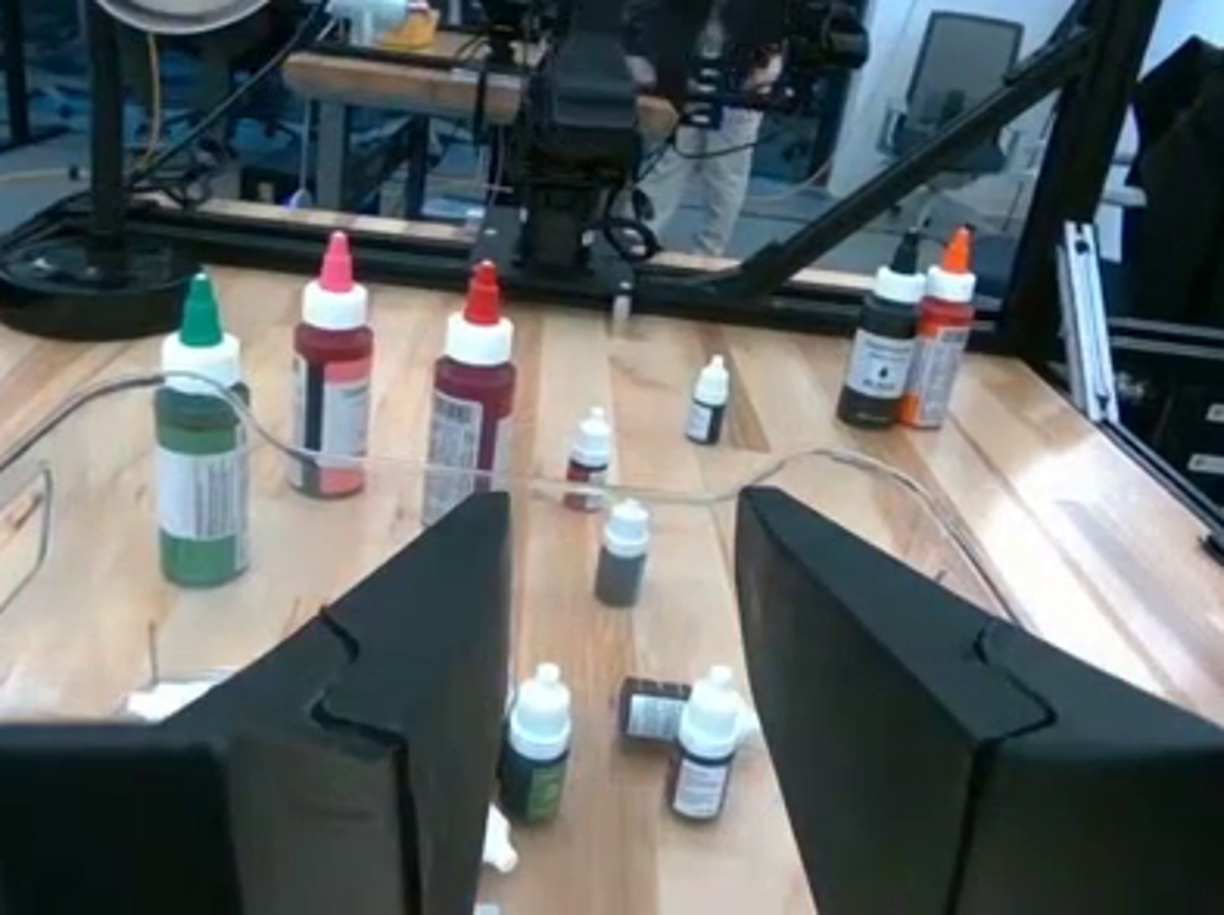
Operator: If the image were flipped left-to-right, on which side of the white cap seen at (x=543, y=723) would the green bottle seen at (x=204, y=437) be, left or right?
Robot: right
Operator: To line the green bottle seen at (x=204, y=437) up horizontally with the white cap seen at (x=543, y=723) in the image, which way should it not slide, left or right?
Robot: left
